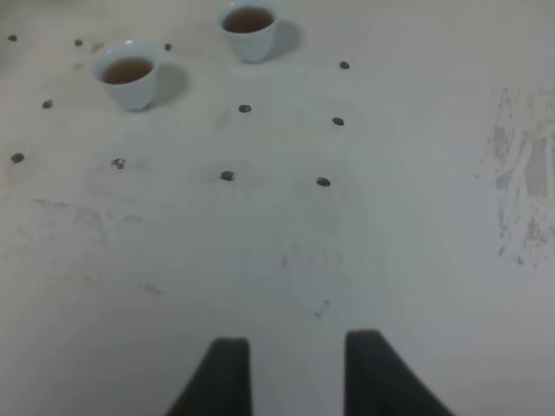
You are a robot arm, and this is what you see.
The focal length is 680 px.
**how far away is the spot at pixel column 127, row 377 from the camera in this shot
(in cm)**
40.9 centimeters

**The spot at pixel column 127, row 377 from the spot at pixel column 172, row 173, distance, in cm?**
16.4 centimeters

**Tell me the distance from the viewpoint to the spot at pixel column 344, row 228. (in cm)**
46.7 centimeters

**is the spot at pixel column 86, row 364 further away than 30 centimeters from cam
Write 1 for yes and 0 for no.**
1

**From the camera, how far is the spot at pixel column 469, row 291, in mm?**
429 millimeters

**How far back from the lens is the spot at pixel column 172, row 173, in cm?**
51.3 centimeters

